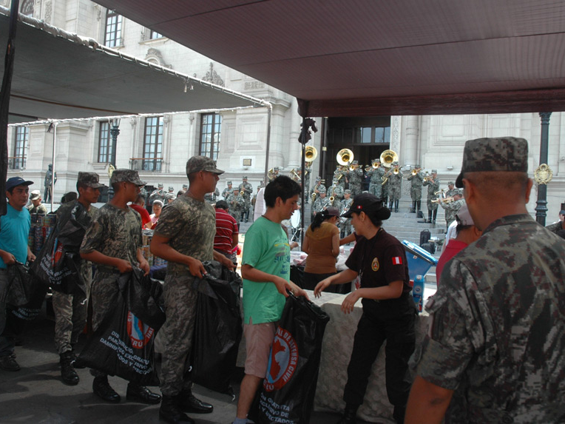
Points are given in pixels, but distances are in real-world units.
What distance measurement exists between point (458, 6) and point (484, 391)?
92.9 inches

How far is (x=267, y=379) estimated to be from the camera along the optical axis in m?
2.96

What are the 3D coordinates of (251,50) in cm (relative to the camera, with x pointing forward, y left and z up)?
(385, 26, 135)

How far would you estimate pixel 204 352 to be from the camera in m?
3.20

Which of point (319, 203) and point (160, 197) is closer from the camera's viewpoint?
point (319, 203)

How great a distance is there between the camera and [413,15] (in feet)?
9.93

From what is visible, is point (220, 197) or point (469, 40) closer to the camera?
point (469, 40)

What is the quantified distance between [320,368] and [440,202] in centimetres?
1321

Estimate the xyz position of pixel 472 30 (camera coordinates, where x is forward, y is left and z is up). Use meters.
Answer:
(3.19, -1.30, 1.24)

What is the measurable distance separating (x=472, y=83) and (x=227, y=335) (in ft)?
10.4

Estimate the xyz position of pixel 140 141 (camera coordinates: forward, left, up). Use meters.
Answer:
(28.92, 8.98, 4.43)

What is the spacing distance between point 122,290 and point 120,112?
427 centimetres

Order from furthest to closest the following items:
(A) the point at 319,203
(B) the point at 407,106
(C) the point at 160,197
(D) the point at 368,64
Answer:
(C) the point at 160,197 → (A) the point at 319,203 → (B) the point at 407,106 → (D) the point at 368,64

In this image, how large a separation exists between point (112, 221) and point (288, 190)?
1.58 metres

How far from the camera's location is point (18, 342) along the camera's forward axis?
5.00 metres

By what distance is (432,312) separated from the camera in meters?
1.36

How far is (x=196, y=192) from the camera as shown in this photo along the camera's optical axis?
338 cm

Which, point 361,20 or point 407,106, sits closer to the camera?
point 361,20

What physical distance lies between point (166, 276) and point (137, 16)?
1.90m

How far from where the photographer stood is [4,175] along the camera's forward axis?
339 cm

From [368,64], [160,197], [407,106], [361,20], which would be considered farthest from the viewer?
[160,197]

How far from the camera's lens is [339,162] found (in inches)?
807

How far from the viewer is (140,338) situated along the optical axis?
3476 millimetres
